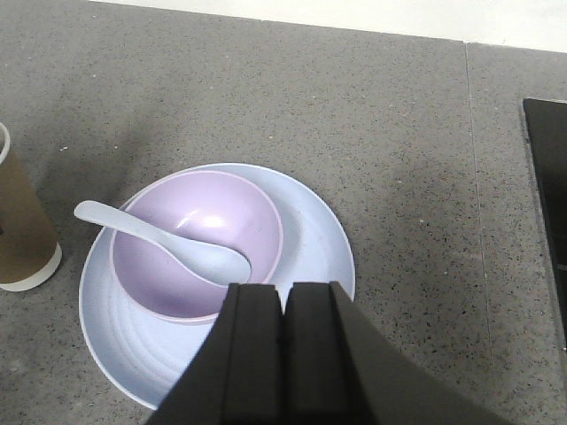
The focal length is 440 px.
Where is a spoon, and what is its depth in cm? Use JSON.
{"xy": [217, 263], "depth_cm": 37.8}
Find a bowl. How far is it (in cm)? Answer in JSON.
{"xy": [207, 205], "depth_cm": 39.5}
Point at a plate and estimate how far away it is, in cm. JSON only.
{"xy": [143, 351], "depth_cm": 33.7}
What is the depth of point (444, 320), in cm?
36.4
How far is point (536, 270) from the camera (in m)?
0.39
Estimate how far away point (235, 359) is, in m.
0.08
